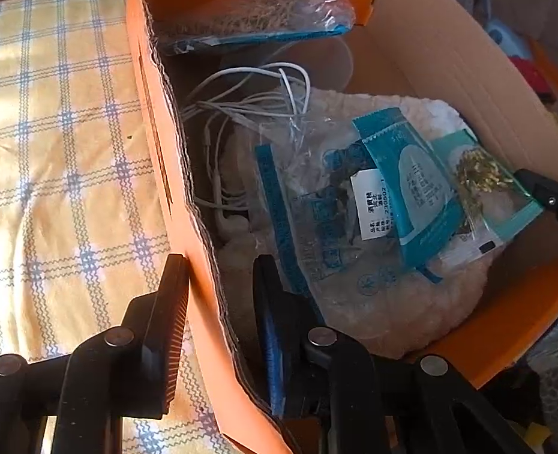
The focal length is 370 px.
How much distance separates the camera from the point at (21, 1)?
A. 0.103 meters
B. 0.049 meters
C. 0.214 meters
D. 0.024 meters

C

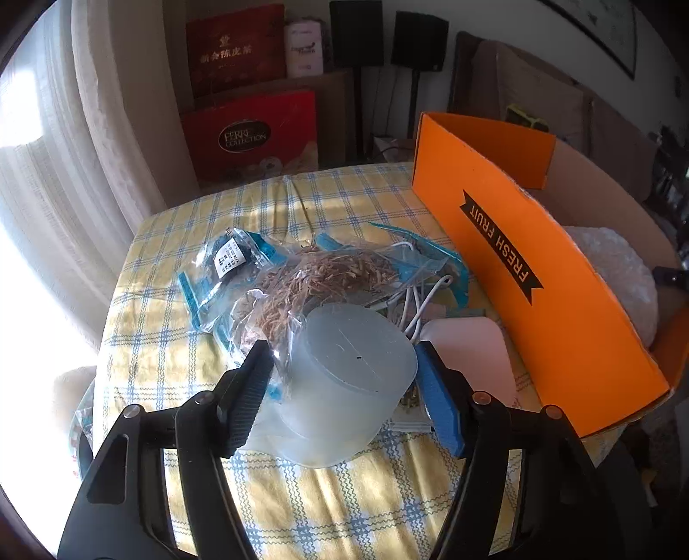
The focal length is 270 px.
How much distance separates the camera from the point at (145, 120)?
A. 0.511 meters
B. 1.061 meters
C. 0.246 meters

C

